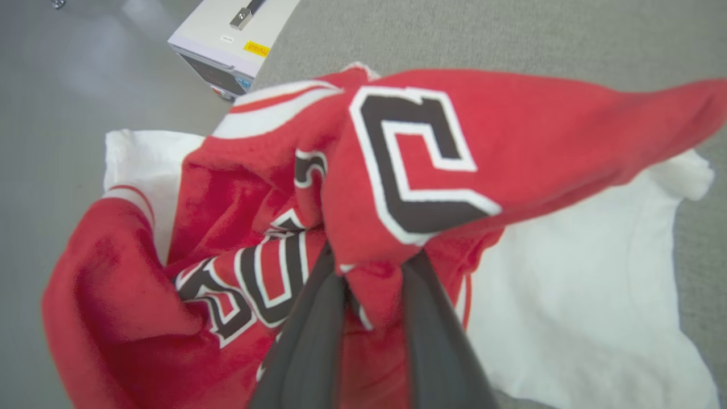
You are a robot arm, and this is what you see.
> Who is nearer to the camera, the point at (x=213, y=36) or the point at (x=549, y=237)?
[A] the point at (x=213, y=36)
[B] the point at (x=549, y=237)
[B] the point at (x=549, y=237)
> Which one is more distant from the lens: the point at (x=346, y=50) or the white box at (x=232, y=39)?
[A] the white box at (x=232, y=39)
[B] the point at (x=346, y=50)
[A] the white box at (x=232, y=39)
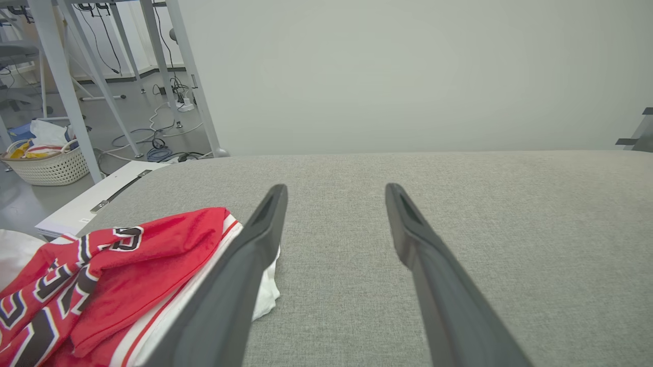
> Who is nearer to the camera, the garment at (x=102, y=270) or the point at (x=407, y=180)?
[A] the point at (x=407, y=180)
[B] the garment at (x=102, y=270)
[B] the garment at (x=102, y=270)
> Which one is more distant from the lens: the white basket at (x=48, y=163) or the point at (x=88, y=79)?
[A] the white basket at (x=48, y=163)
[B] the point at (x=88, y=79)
[B] the point at (x=88, y=79)
